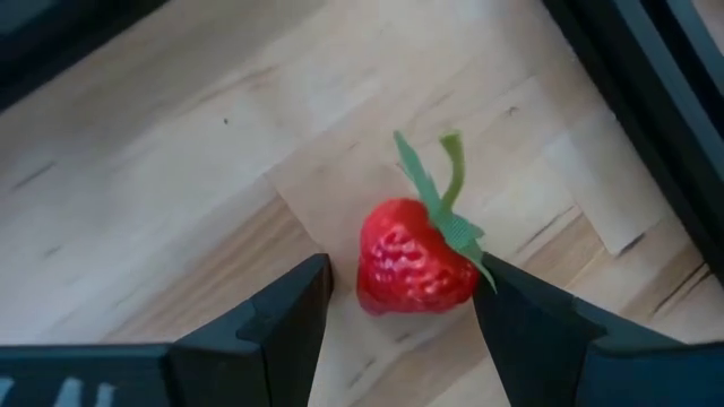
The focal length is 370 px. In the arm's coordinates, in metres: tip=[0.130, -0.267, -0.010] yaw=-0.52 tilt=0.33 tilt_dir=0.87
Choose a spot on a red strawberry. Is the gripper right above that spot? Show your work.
Red strawberry: pixel (416, 258)
Where the gripper would land: (400, 267)
Offset right in the image ≈ 0.001 m
Offset up in the image ≈ 0.005 m
Image right, in the arm's axes = (cos(yaw), sin(yaw)) = (cos(-0.52), sin(-0.52)) = (0.868, -0.497)
Image up, in the arm's axes = (-sin(yaw), cos(yaw)) = (0.497, 0.868)
Move = offset right * image right + offset up * image up = 0.001 * (0.868, -0.497) + 0.005 * (0.497, 0.868) = (0.003, 0.004) m
Goal = tip + move = (0.130, -0.267) + (0.003, 0.004) = (0.133, -0.263) m
Length of the move = sqrt(0.003^2 + 0.004^2) = 0.005 m
Lined up (within 0.02 m)? 0.005 < 0.02, so yes
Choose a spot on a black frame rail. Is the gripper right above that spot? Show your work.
Black frame rail: pixel (634, 79)
Where the gripper would land: (400, 267)
Offset right in the image ≈ 0.068 m
Offset up in the image ≈ 0.055 m
Image right, in the arm's axes = (cos(yaw), sin(yaw)) = (cos(-0.52), sin(-0.52)) = (0.868, -0.497)
Image up, in the arm's axes = (-sin(yaw), cos(yaw)) = (0.497, 0.868)
Move = offset right * image right + offset up * image up = 0.068 * (0.868, -0.497) + 0.055 * (0.497, 0.868) = (0.086, 0.014) m
Goal = tip + move = (0.130, -0.267) + (0.086, 0.014) = (0.216, -0.253) m
Length of the move = sqrt(0.086^2 + 0.014^2) = 0.087 m
Lined up (within 0.02 m)? 0.087 >= 0.02, so no
